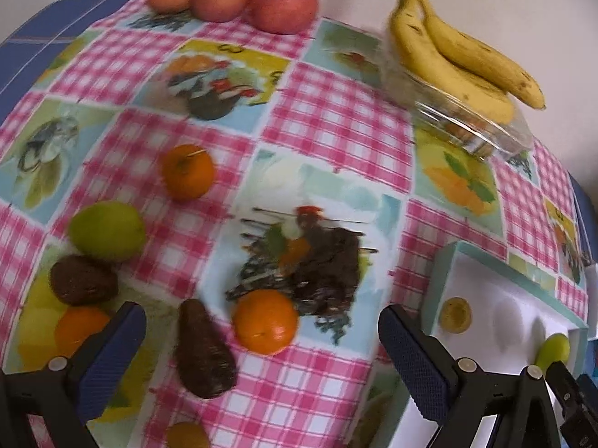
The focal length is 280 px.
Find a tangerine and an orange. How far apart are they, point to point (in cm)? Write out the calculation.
Tangerine: at (78, 323), depth ~ 12.0 cm
Orange: at (266, 317), depth ~ 13.3 cm
Gap in the image plane ~ 10.0 cm
Depth gap = 13.3 - 12.0 = 1.3 cm
Distance = sqrt(gap in the image plane**2 + depth gap**2) = sqrt(10.0**2 + 1.3**2) = 10.1 cm
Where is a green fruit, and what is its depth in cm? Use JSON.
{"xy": [109, 231], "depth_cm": 13.9}
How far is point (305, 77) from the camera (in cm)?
23.6
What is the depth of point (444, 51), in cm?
18.5
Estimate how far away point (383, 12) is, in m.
0.264
